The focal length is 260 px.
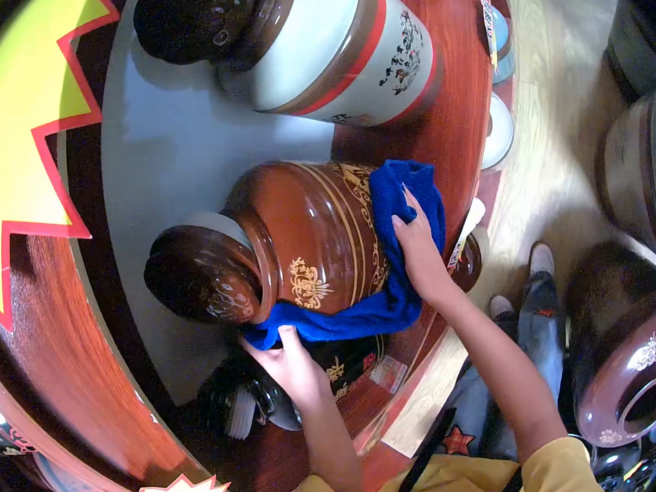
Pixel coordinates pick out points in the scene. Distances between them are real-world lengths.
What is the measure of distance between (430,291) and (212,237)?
0.223m

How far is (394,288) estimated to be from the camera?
284 mm

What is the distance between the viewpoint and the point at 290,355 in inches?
9.72

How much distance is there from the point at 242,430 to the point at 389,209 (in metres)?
0.371

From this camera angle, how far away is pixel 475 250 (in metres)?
0.571

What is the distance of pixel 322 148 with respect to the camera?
499 millimetres

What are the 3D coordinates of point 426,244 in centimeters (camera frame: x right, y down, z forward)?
(10.8, -0.2, 26.8)

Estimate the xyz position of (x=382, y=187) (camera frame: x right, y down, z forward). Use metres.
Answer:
(0.061, -0.066, 0.279)

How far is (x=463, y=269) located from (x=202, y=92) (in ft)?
2.219

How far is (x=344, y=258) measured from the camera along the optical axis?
235 millimetres

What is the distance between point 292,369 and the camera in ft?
0.797

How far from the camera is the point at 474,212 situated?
35.3 cm

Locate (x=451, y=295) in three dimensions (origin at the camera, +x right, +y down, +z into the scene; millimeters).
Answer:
(134, 52, 253)

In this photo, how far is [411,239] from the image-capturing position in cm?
26.1

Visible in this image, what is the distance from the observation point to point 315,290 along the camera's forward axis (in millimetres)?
232

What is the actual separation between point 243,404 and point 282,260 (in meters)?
0.238
